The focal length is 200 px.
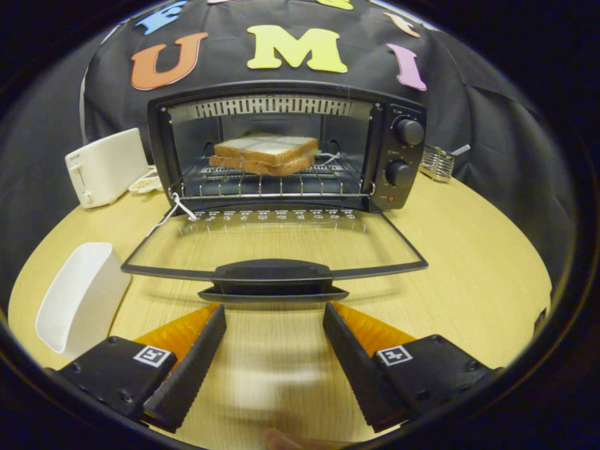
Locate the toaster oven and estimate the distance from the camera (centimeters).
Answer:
[287, 147], 20.7 centimeters

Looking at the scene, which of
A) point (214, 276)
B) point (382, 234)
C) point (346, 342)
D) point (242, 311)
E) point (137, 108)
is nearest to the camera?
point (346, 342)

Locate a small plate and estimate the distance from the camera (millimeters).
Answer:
(146,184), 342 millimeters

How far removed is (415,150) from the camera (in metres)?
0.20

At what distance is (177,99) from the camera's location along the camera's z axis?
0.472 feet

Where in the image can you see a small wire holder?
(437, 163)

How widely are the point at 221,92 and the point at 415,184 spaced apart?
0.42 m

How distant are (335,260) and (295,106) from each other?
223 mm

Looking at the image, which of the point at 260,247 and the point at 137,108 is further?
the point at 137,108

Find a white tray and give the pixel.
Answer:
(80, 297)

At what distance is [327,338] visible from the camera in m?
0.12

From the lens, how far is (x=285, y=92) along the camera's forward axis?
162 millimetres

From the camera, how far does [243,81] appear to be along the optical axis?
14.7 centimetres

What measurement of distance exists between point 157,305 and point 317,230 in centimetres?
19.1

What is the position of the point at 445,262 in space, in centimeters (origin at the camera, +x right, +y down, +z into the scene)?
(16.6, 4.6, 18.5)

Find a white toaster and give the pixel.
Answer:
(105, 165)

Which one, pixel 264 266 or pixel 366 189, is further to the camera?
pixel 366 189

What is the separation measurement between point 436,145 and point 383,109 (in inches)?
30.47

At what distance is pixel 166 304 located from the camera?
13.8 cm

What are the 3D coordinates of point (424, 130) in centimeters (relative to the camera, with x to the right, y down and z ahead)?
(14.9, -12.6, 18.2)

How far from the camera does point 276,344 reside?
0.12 m

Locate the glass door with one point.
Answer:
(271, 244)

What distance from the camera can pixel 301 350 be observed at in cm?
11.3
